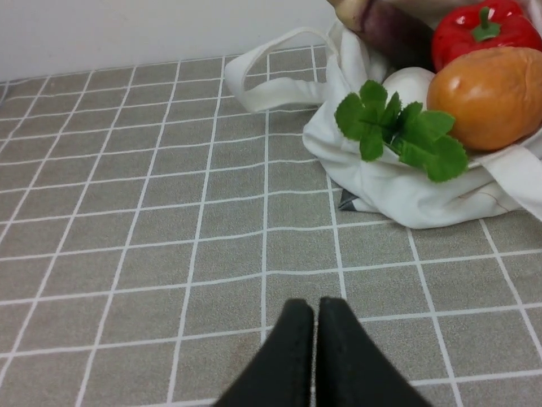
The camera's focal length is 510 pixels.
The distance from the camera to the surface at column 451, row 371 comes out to 25.0 cm.
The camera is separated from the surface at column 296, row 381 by 8.0 cm.
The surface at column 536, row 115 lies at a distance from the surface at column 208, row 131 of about 26.4 cm.
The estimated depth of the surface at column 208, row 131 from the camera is 45.2 cm.
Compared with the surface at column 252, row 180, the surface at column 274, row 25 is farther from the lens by 16.4 cm.
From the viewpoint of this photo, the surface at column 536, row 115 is 29.0 cm away.
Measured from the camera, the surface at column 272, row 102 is 41.1 cm away.
